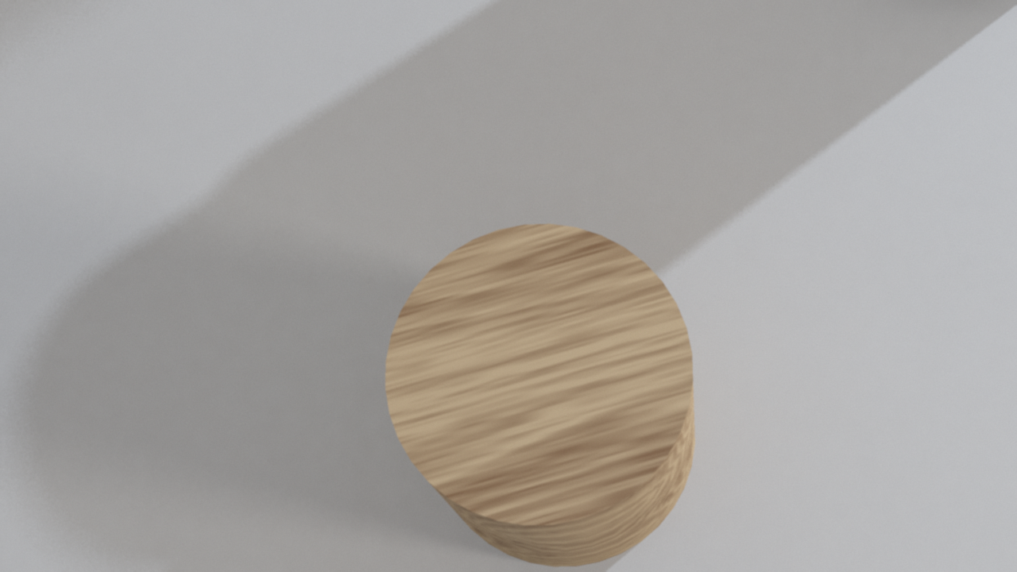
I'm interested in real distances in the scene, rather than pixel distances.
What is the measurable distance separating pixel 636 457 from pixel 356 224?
9.9cm

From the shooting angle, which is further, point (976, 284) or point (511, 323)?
point (976, 284)

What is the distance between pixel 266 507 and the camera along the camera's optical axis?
345mm

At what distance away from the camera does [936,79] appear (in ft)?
1.162

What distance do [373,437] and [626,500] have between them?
0.251 feet

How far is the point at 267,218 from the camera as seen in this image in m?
0.361

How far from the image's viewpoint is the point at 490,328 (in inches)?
11.52

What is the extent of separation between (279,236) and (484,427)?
9.0 centimetres

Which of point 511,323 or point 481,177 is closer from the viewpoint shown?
point 511,323

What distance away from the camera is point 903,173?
34.9 cm

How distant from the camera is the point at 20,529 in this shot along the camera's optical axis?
1.145ft

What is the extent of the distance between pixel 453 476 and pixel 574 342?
3.0cm

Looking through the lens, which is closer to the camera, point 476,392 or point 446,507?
point 476,392

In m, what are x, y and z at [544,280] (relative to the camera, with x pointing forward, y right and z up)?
(0.294, 0.006, 0.001)

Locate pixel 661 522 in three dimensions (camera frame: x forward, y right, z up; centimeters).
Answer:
(33.5, 2.9, -4.5)

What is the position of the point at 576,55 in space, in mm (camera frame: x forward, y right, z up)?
(364, 14, 47)

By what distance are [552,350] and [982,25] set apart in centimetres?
12.7

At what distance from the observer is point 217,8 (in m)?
0.375

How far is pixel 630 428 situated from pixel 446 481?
3.1cm

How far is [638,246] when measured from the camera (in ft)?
1.152

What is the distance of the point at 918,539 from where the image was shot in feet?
1.083
